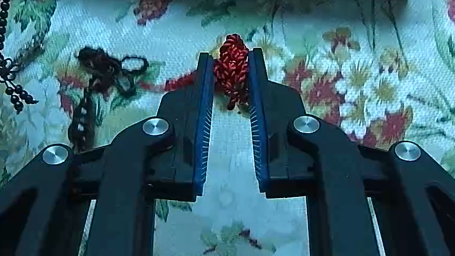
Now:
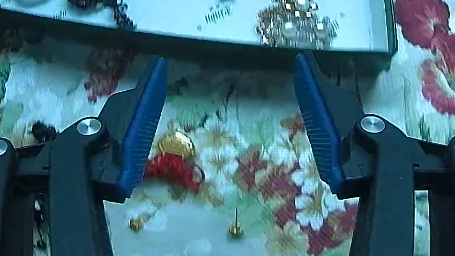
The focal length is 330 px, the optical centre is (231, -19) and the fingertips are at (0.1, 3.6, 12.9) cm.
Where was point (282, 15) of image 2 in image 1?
out of view
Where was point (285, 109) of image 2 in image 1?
[327, 24]
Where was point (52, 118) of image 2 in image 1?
[100, 42]
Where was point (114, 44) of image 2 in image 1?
out of view
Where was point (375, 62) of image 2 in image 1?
out of view
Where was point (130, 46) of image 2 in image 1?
out of view
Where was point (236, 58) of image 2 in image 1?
out of view
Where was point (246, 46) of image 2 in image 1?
out of view
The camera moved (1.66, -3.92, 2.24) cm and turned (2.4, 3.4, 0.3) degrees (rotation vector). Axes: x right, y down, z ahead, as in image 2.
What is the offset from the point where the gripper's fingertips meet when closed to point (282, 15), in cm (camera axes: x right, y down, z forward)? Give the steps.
Match in image 1: out of view, so can't triangulate
Estimated depth ~ 20.3 cm
Right of the camera = (x - centre x) * depth / focal length = (282 - 231) * 20.3 / 330 = 3.1 cm
Down from the camera = (y - centre y) * depth / focal length = (15 - (-19)) * 20.3 / 330 = 2.1 cm
From the fingertips = (right, down, depth) - fingertips = (3.1, 2.1, 20.3) - (0.1, 3.6, 12.9) = (3.0, -1.5, 7.4) cm
Is that point where the fingertips would close? no
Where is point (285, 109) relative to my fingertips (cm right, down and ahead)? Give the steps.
Match in image 1: (327, 24)
Lens distortion: too large to triangulate
Estimated depth ~ 17.9 cm
Right of the camera ~ 3.2 cm
Down from the camera ~ 7.4 cm
From the fingertips = (right, down, depth) - fingertips = (3.2, 7.4, 17.9) - (0.1, 3.6, 12.9) = (3.1, 3.8, 5.0) cm
Is that point where the fingertips would close? no
